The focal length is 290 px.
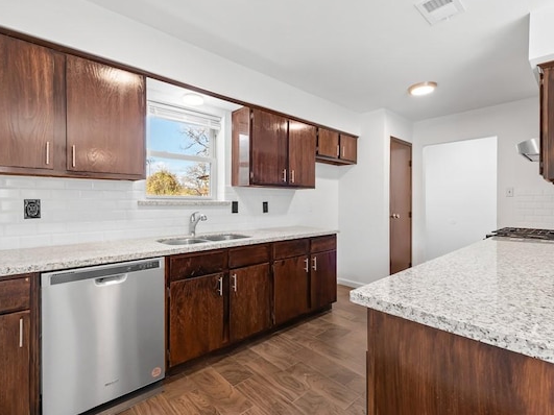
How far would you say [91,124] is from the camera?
1.86 metres

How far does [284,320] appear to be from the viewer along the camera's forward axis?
271 cm

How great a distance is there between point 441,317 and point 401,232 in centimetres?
385

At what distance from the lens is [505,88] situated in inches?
129

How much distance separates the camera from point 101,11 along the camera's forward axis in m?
1.89

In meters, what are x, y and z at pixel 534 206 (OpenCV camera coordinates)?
(3.14, -0.01, 3.60)

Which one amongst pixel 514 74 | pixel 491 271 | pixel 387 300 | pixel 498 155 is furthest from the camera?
pixel 498 155

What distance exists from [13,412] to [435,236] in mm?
6234

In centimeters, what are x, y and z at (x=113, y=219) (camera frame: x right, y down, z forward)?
(-128, 9, 221)

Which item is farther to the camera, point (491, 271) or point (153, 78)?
point (153, 78)

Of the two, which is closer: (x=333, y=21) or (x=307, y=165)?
(x=333, y=21)

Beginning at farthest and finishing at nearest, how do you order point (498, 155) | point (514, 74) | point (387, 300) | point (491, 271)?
point (498, 155) > point (514, 74) > point (491, 271) > point (387, 300)

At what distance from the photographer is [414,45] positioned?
236 centimetres

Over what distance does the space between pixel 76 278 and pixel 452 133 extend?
473 cm

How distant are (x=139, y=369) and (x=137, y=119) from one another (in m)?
1.67

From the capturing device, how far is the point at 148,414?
65.8 inches

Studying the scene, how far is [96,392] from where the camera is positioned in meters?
1.61

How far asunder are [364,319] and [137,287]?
231 cm

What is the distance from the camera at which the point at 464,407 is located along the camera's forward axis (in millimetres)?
796

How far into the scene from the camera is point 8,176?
180cm

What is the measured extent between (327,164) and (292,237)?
183 centimetres

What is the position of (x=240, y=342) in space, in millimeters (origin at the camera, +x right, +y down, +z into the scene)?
(-315, 1152, 2473)

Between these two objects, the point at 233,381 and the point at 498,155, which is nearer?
the point at 233,381
